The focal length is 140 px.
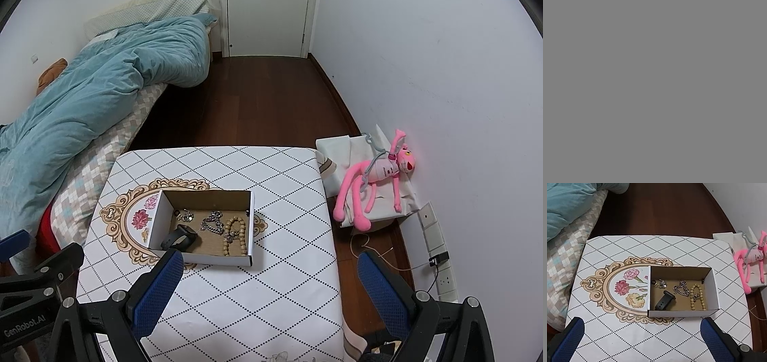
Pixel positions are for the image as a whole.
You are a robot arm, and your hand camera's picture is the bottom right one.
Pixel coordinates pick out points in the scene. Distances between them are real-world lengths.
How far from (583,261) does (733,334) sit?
0.540 metres

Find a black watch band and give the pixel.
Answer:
(664, 303)

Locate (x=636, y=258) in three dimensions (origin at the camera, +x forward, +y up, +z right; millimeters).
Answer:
(461, 47, -69)

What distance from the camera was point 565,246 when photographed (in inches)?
17.30

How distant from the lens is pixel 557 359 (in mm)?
54

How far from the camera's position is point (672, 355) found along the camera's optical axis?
317mm

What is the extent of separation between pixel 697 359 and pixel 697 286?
213mm

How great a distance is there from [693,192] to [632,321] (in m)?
1.822

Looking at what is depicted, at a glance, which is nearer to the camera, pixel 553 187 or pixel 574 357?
pixel 574 357

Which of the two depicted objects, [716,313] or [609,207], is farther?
[609,207]

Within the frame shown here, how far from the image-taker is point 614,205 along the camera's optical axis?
135.1cm

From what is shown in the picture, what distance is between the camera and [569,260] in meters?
0.431

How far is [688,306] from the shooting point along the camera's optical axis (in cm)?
38.8

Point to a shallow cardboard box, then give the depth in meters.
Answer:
[712, 285], 0.370 meters

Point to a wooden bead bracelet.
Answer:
(697,294)

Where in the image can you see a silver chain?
[681,289]

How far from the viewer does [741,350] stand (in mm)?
65

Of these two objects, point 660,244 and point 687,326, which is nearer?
point 687,326

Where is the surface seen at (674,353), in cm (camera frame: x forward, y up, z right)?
(32.1, -20.6, 4.8)

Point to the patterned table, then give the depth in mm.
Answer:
(640,351), 318 mm

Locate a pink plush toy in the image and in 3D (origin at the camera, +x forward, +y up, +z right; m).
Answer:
(753,258), at (0.760, 0.093, 0.629)

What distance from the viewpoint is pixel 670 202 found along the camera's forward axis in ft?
4.667

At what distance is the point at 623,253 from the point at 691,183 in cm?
194.7
